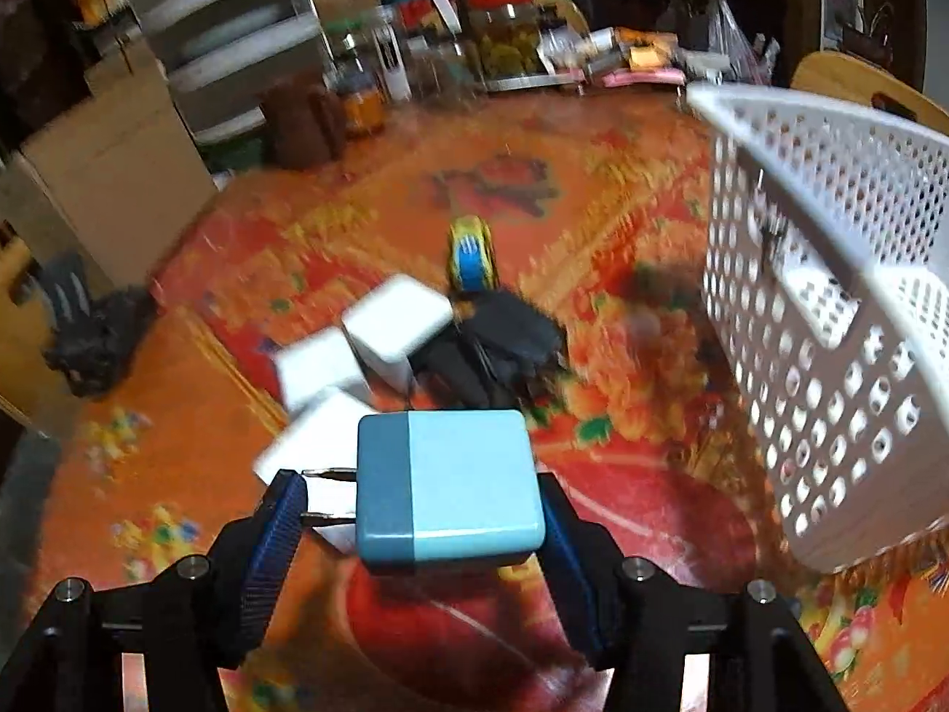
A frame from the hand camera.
Tell me the width of the two-tone blue charger at 445,487 in the real world. [millimetres] Digits only.

46

Which is further into the scene, the cardboard box at 100,181 or the two-tone blue charger at 445,487?

cardboard box

